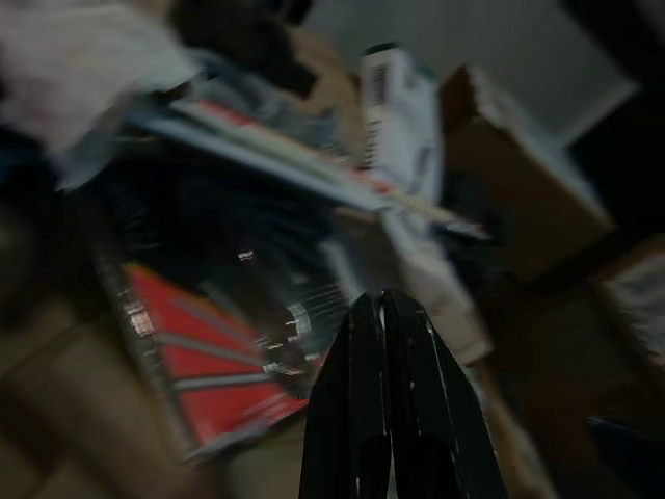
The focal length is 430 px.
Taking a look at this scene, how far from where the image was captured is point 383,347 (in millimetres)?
82

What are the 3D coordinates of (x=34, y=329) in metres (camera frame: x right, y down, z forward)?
(-0.093, 0.024, 0.129)

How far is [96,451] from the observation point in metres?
0.124

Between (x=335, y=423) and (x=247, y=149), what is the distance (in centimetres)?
11.5

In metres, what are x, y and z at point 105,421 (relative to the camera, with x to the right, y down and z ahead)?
(-0.070, 0.052, 0.127)

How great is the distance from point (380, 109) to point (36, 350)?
0.698 ft

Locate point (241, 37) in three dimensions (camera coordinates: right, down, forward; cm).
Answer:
(-5.7, -12.3, 24.8)

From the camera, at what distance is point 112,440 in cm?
12.7

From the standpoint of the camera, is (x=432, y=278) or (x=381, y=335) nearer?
(x=381, y=335)

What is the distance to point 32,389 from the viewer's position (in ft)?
0.403

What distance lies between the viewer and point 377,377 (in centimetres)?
7.5

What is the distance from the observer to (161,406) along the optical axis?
13.0 centimetres

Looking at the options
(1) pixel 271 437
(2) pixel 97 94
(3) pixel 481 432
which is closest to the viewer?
(3) pixel 481 432

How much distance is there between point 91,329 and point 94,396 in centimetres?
2.1

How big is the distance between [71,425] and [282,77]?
214 mm

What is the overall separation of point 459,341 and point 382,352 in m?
0.151

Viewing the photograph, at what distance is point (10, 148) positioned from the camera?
0.420 ft

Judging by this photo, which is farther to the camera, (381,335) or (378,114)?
(378,114)

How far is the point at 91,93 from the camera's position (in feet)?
0.373

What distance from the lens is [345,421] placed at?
0.069 meters

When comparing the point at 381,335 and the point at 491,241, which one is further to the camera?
the point at 491,241

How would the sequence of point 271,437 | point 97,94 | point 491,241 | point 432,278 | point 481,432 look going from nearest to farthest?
point 481,432 < point 97,94 < point 271,437 < point 432,278 < point 491,241
